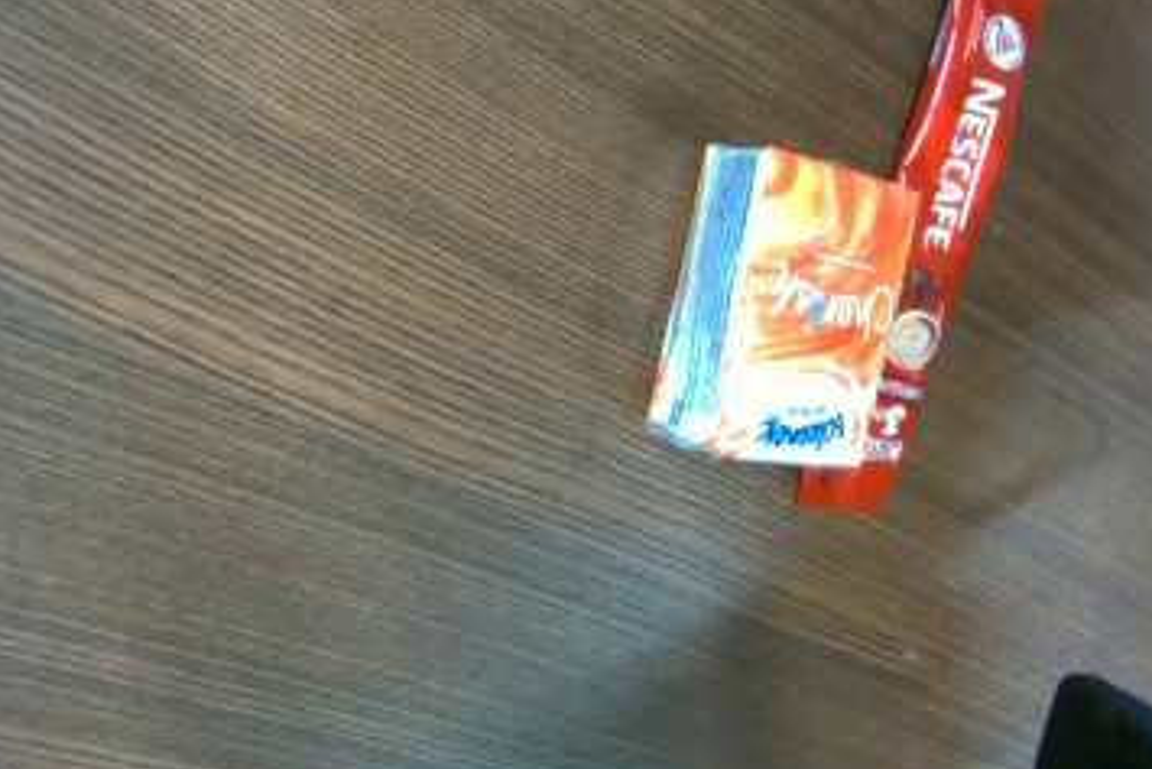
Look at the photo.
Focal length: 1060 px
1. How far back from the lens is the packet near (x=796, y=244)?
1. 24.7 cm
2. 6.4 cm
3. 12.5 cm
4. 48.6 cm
1. 24.7 cm
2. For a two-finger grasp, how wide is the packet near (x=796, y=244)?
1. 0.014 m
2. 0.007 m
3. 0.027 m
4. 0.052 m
4. 0.052 m
